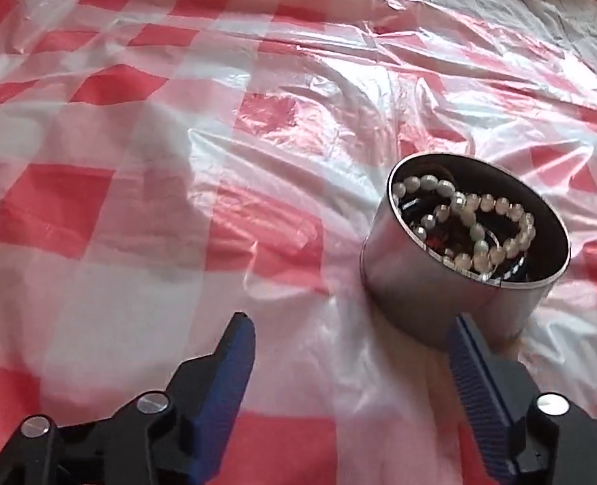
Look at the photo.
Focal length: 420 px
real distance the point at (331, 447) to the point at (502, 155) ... 24.5 centimetres
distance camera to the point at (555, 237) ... 18.6 centimetres
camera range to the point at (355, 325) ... 17.6 centimetres
